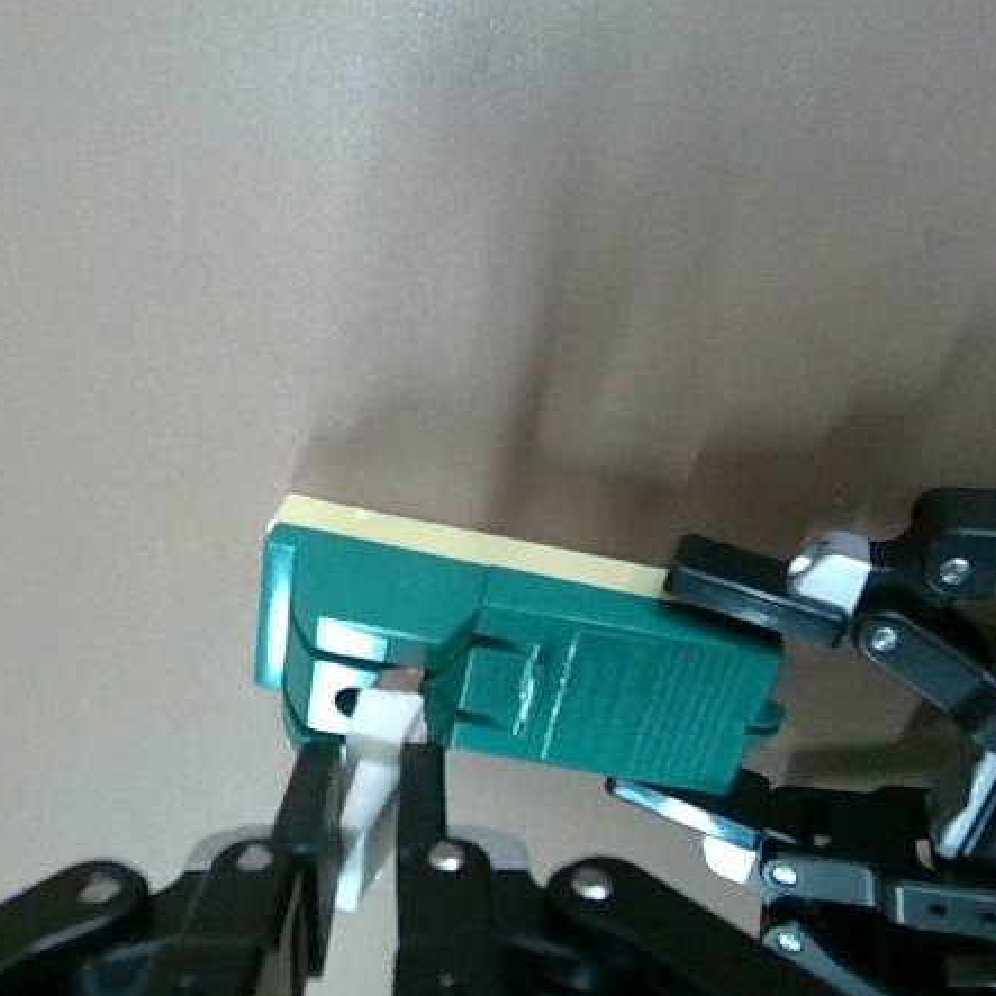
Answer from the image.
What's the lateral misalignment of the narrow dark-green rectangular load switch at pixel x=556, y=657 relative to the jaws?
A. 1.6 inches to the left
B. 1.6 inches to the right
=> B. 1.6 inches to the right
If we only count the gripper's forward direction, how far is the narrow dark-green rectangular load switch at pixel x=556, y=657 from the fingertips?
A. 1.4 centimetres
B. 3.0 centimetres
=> B. 3.0 centimetres
